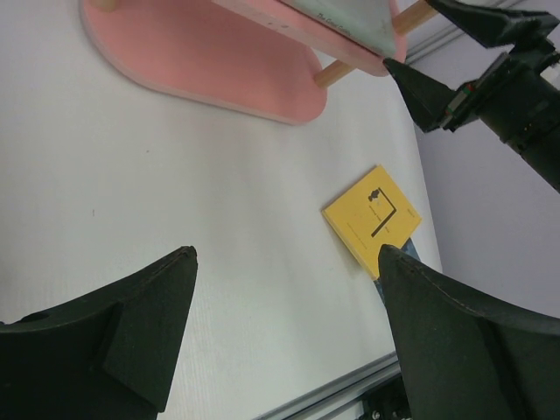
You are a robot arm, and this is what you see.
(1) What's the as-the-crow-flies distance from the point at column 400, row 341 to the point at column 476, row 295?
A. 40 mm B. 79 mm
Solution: A.
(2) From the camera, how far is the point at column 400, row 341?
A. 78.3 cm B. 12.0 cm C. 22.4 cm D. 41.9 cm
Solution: B.
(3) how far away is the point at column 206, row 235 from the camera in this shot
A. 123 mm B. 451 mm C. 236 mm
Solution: B.
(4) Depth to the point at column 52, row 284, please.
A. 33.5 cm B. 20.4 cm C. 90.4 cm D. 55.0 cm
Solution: A.
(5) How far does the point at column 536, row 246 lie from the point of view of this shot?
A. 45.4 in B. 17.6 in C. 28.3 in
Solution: C.
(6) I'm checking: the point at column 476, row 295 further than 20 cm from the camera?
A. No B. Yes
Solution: A.
